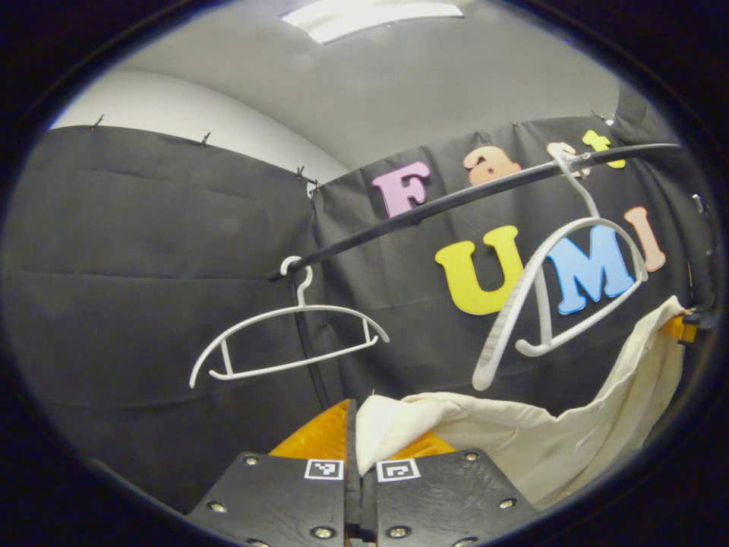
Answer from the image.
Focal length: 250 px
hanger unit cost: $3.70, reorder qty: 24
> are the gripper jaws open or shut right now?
The gripper jaws look shut, or very nearly so, at the bottom of the view.
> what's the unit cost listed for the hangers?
$3.70 per hanger
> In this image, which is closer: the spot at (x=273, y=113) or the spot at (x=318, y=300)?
The spot at (x=318, y=300)
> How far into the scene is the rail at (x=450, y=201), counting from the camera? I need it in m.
0.26 m
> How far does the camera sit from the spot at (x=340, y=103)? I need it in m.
1.80 m
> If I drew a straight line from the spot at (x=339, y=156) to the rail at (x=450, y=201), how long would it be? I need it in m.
2.87 m
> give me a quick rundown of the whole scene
A gripper is in front of a dark rod with two pale plastic hangers on it, and a cream cloth is on the right. Behind them are black curtains with colorful cutout letters, and there's a bright light on the ceiling.
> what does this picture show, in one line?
A fisheye wrist-camera view of a gripper near cream fabric, with pale hangers on a dark rod and colorful letters on a black backdrop.
